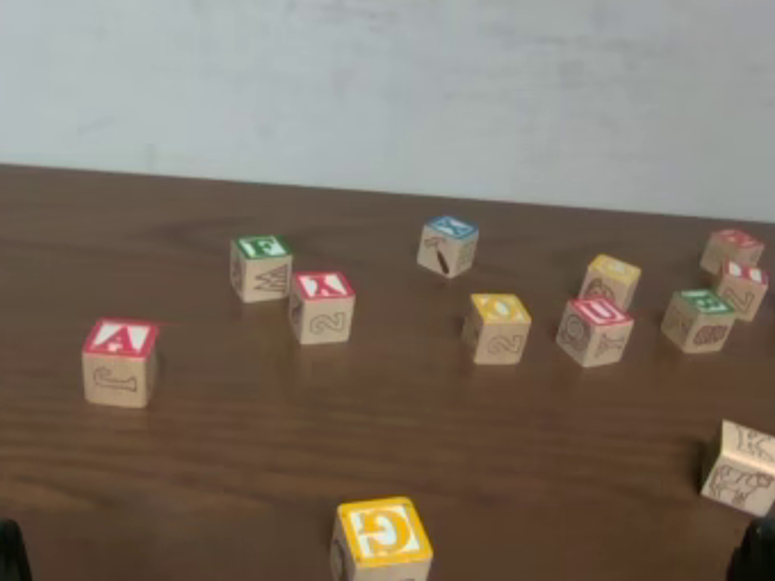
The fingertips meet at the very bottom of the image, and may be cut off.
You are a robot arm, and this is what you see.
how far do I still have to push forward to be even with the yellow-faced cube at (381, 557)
0.129 metres
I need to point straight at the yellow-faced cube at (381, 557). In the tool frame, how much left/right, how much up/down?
0.003 metres to the right, 0.129 metres down
